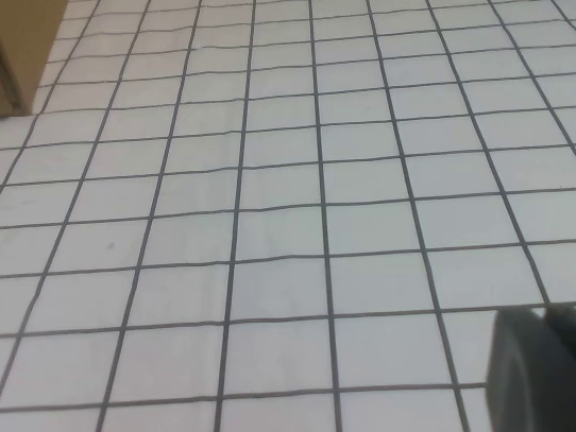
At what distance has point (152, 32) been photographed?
0.541m

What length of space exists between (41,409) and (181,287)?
0.270 feet

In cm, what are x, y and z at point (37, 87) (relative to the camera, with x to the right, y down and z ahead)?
(-18.5, -9.5, 48.3)

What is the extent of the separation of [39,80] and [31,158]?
101mm

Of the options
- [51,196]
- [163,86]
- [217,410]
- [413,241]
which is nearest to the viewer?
[217,410]

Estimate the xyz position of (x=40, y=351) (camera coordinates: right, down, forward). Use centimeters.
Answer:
(-11.2, 6.2, 29.3)

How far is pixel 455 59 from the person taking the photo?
460mm

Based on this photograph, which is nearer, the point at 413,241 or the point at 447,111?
the point at 413,241

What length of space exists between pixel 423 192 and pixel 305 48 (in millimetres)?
193

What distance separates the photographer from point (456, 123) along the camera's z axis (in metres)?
0.401

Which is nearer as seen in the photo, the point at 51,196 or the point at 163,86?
the point at 51,196

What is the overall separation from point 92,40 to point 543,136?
36.3cm

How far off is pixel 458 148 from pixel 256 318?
0.553 ft

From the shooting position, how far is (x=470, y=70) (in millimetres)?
448

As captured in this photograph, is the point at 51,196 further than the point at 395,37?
No

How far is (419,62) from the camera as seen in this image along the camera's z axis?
0.464 metres

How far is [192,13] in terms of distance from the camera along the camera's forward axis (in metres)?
0.563

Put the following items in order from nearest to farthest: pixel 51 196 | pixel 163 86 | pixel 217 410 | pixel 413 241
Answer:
pixel 217 410 < pixel 413 241 < pixel 51 196 < pixel 163 86

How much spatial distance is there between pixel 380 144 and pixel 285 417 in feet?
0.632

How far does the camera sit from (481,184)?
1.162 feet

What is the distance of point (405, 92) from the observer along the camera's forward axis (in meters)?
0.434

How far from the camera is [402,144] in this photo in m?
0.389

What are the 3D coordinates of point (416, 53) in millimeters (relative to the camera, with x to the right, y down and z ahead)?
(94, -119, 474)
